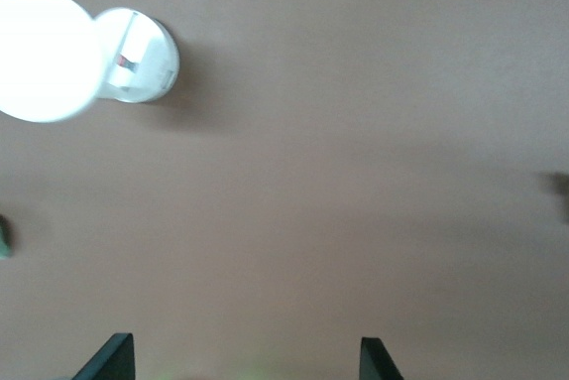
<question>Work out how far the gripper fingertips are from the white lamp seen at (41, 60).</question>
<answer>32.6 centimetres</answer>
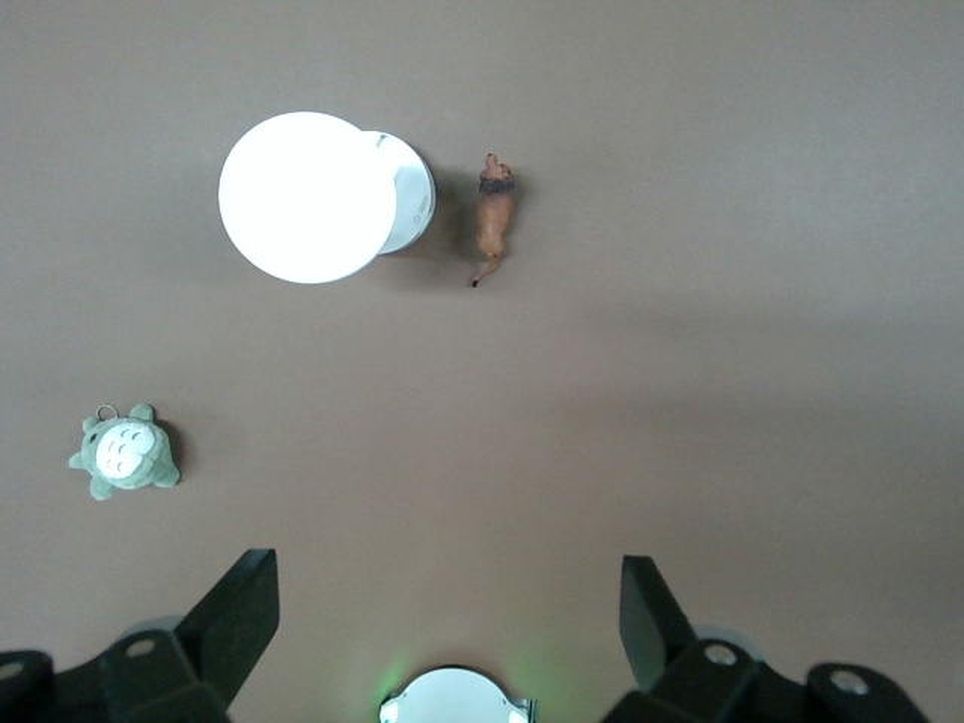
<question>Work out how far the gripper fingertips are from the white disc seen at (306, 195).</question>
<answer>30.7 centimetres</answer>
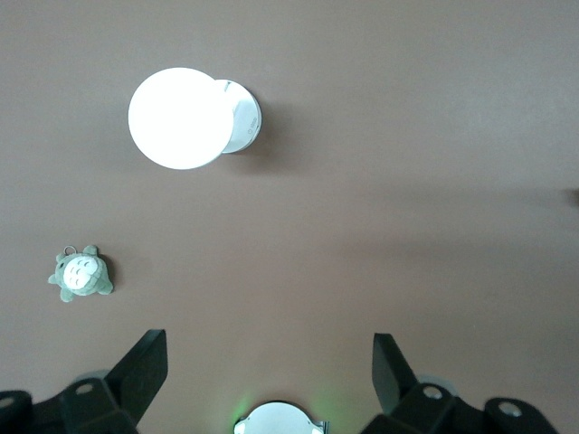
<question>Work out how far the gripper fingertips are from the white lamp seen at (190, 117).</question>
<answer>30.9 centimetres</answer>
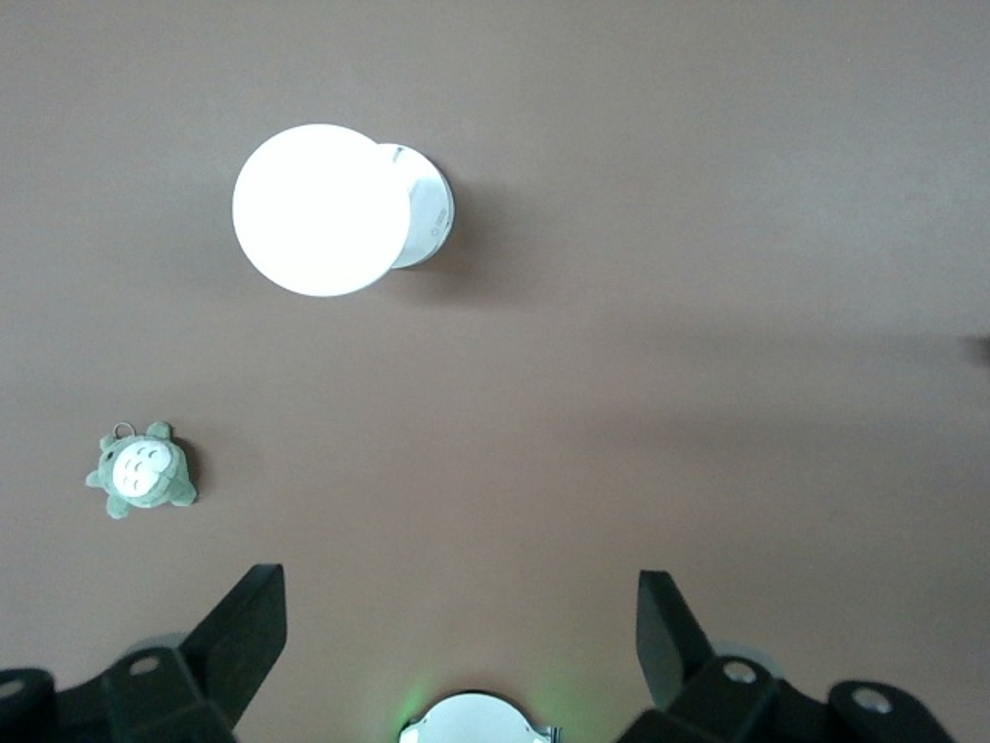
<question>Work out how far the gripper fingertips are from the white lamp seen at (334, 208).</question>
<answer>30.9 centimetres</answer>
